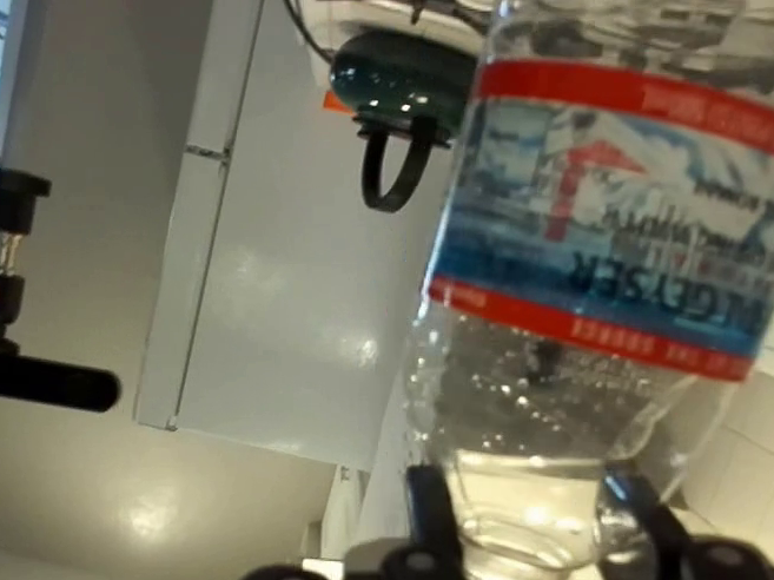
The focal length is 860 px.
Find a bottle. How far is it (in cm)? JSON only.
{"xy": [665, 83], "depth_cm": 12.0}
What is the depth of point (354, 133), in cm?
171.6
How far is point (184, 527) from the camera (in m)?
2.62
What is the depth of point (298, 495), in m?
2.67
